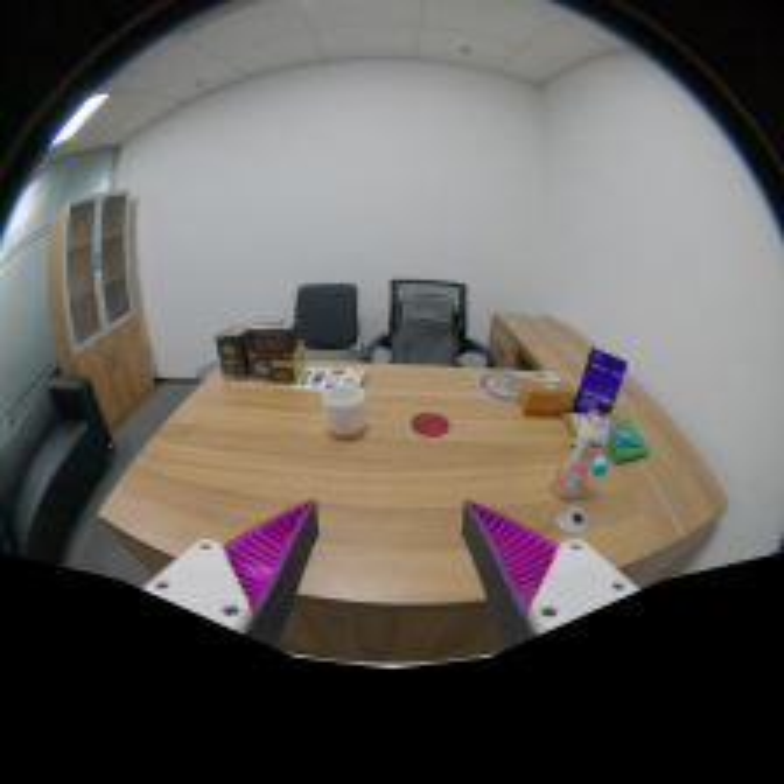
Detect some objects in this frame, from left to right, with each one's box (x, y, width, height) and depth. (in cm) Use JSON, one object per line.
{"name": "dark brown box", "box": [214, 326, 34, 52], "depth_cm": 82.9}
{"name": "dark brown box", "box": [245, 318, 53, 36], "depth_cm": 78.8}
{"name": "dark brown box", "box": [248, 343, 56, 39], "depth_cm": 82.9}
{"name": "black office chair", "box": [294, 284, 66, 76], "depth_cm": 174.2}
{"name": "white mug", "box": [322, 385, 42, 53], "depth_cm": 60.4}
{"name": "black office chair", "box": [364, 280, 133, 88], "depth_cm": 150.2}
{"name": "red round coaster", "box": [413, 413, 35, 25], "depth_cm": 70.6}
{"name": "orange box", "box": [518, 378, 56, 38], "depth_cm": 71.8}
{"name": "clear plastic bottle", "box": [553, 399, 59, 98], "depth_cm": 42.5}
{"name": "blue box", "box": [574, 346, 52, 67], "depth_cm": 68.3}
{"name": "green packet", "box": [606, 420, 45, 42], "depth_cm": 60.1}

